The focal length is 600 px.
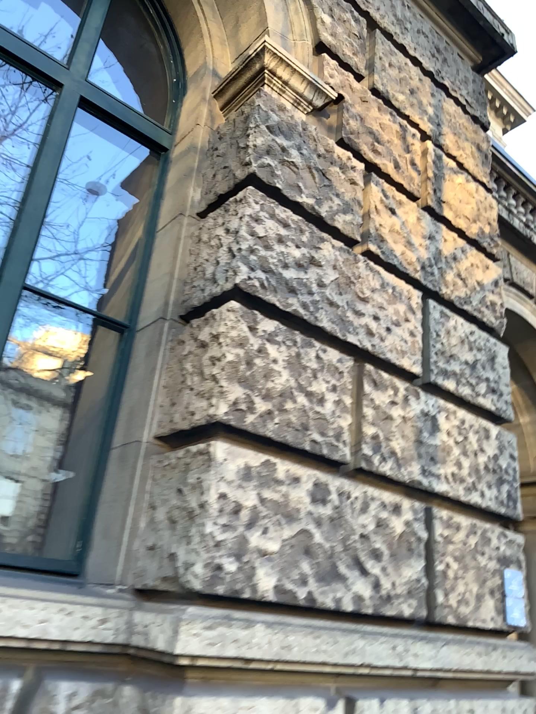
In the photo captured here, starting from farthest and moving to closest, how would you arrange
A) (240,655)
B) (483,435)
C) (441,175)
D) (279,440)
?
(441,175) → (483,435) → (279,440) → (240,655)

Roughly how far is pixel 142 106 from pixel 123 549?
2826 millimetres

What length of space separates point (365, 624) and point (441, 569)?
0.52 m

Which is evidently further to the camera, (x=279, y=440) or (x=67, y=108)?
(x=67, y=108)

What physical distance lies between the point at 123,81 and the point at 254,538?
3.18 meters

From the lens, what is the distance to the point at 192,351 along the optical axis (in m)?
2.15

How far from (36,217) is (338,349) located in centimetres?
131

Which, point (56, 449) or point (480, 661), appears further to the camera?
point (480, 661)

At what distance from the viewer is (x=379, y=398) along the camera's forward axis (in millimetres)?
2500

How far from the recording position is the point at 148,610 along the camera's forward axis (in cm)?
170

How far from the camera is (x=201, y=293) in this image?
7.43 ft

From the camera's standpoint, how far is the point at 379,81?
10.7ft

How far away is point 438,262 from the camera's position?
314 centimetres

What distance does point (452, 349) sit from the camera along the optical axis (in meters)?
3.01

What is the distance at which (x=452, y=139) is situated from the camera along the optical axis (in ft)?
11.9

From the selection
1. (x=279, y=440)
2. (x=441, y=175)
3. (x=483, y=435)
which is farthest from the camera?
(x=441, y=175)

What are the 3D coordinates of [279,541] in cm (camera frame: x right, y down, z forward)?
(4, 63, 195)

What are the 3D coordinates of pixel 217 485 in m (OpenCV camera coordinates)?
(-0.15, 0.42, 1.86)

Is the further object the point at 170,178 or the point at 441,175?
the point at 441,175

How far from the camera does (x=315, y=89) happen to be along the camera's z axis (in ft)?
9.27

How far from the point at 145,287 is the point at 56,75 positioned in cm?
102

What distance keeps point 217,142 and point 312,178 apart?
17.8 inches

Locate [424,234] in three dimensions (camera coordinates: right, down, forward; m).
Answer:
(0.83, -0.61, 3.13)
